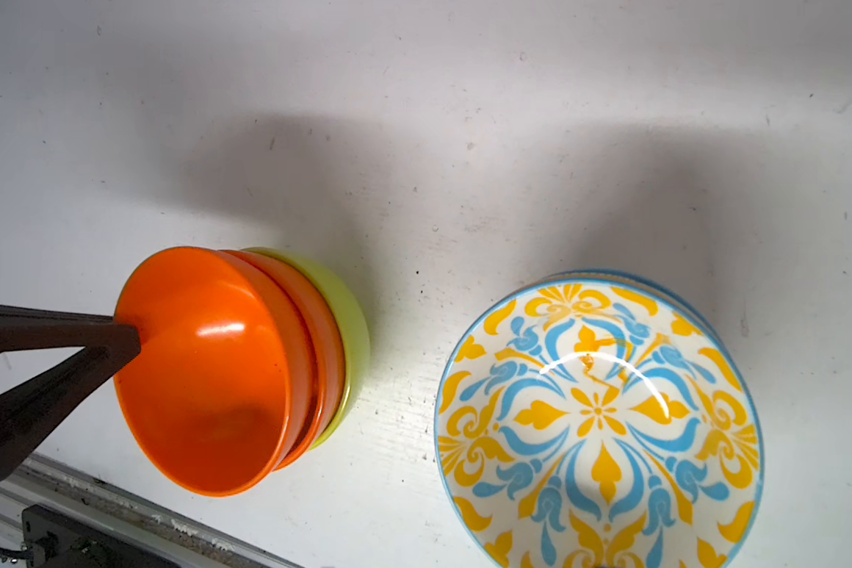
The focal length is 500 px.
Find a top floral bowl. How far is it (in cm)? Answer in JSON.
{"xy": [600, 450], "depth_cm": 22.9}
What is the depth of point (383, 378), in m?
0.32
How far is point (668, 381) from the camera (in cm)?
20.8
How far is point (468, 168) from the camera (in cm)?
27.8
